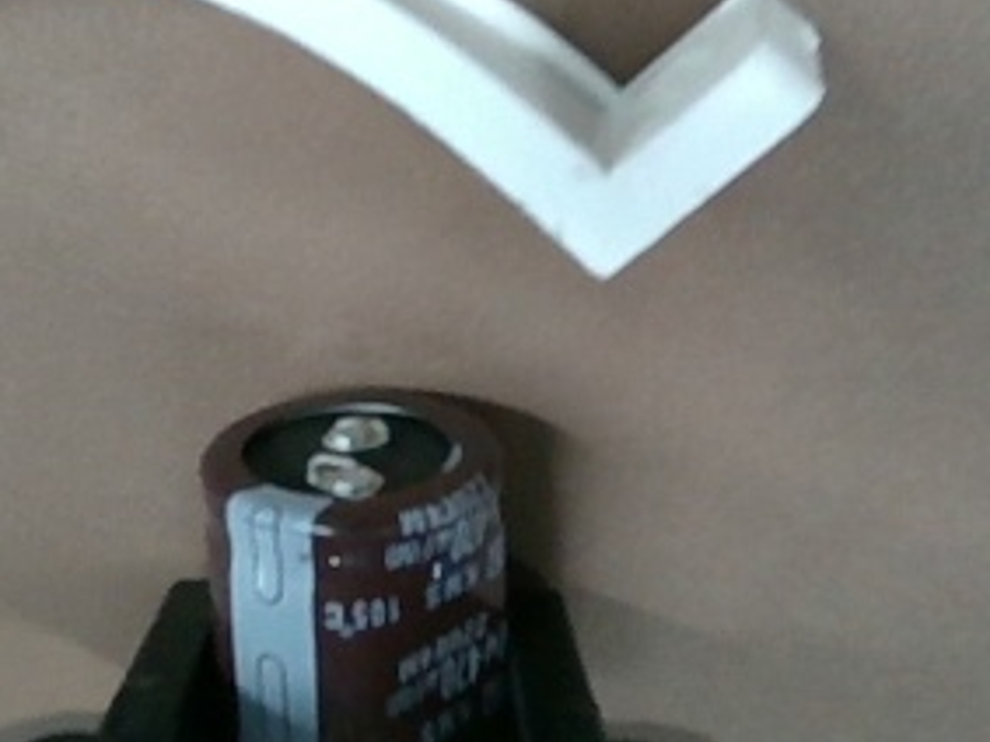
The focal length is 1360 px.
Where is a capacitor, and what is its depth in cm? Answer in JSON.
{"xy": [351, 498], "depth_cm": 13.1}
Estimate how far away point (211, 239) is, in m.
0.150
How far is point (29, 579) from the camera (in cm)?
16.5
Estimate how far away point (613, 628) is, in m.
0.158
